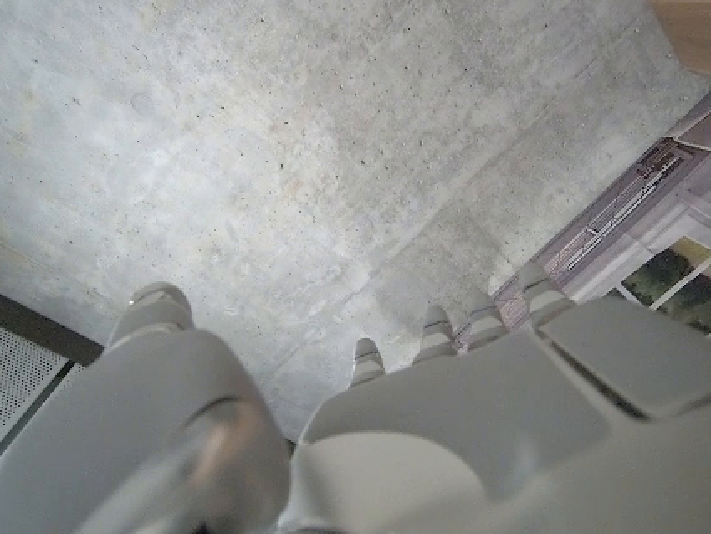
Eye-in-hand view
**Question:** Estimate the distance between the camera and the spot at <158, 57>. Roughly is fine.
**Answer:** Around 77 cm.

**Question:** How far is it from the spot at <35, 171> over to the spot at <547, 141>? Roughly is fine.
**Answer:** Around 118 cm.

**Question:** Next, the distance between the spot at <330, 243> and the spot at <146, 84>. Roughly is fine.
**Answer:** Around 51 cm.

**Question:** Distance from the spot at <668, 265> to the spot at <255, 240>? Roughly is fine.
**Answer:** Around 88 cm.

